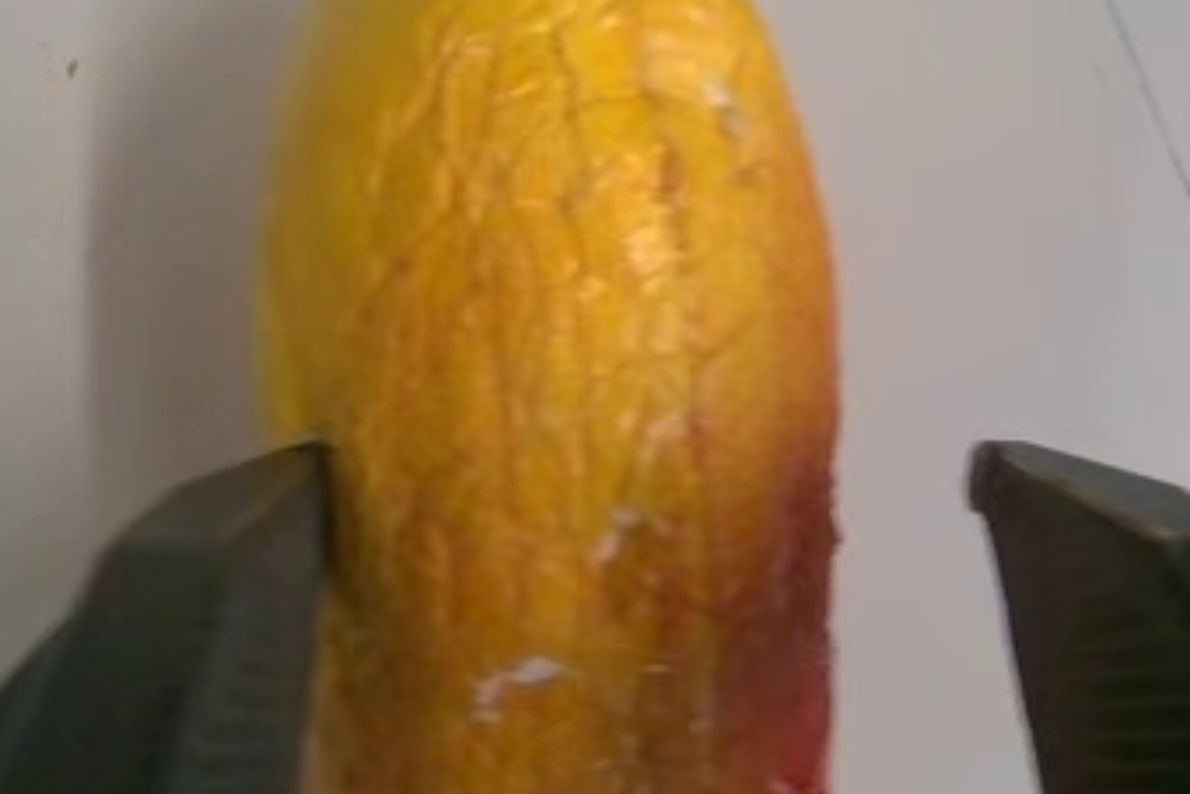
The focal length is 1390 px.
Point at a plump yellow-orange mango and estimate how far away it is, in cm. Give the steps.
Position in the image: (551, 327)
Endpoints: (337, 515), (831, 515)
Size in pixels = 831 − 337 = 494 px
Physical size ≈ 3.3 cm
Distance = focal length × physical size ÷ size in pixels = 1390 × 3.3 ÷ 494 = 9.3 cm
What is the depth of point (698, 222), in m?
0.09
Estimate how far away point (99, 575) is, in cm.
7.2
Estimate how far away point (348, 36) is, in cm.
9.3
